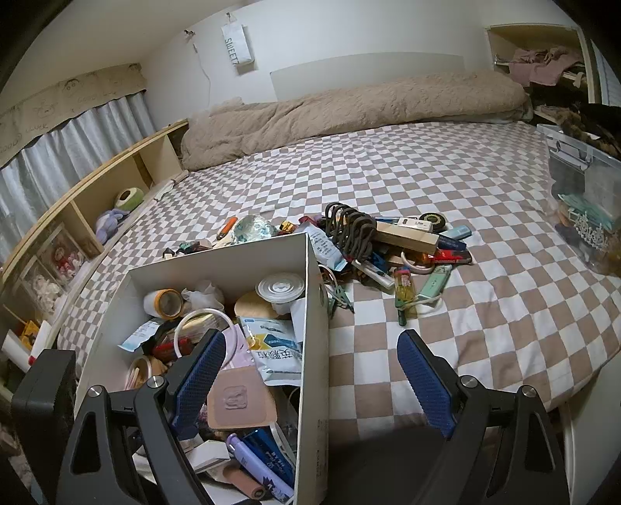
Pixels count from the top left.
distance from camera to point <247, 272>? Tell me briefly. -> Close to 28.9 centimetres.
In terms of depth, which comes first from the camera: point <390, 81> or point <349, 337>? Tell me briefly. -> point <349, 337>
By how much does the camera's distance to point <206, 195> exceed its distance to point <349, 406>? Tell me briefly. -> It's 58.4 centimetres deeper.
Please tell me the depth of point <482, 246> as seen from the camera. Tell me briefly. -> Estimated at 31.5 centimetres.
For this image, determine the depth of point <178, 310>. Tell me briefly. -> 30.1 centimetres from the camera.
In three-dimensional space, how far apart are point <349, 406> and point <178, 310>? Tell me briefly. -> Roughly 25.9 centimetres in a straight line.
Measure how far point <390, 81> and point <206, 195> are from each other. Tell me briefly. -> Estimated: 102.4 centimetres.
